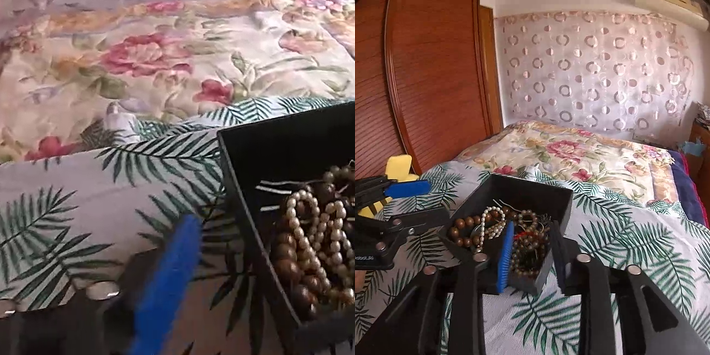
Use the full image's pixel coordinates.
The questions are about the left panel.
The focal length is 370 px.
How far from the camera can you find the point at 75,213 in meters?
0.269

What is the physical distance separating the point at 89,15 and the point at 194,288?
1.235 meters

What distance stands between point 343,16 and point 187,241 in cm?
120.0

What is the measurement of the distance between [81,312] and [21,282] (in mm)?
187

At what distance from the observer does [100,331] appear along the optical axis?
69 millimetres

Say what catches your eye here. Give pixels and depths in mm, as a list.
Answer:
- floral quilt [189,66]: 926 mm

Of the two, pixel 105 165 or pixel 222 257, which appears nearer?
pixel 222 257

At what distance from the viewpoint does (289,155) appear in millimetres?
229

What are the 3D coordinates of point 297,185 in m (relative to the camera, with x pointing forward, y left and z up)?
(0.231, -0.077, -0.006)

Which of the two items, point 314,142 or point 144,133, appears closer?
point 314,142

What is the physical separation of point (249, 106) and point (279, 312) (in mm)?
611

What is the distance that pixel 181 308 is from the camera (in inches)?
8.13

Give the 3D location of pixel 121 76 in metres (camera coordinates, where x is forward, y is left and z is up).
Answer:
(0.931, 0.153, 0.249)

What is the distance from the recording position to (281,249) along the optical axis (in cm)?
17.5

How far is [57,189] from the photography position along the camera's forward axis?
0.288 m

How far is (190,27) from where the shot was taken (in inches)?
43.44

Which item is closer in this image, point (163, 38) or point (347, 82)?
point (347, 82)

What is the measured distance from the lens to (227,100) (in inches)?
31.13
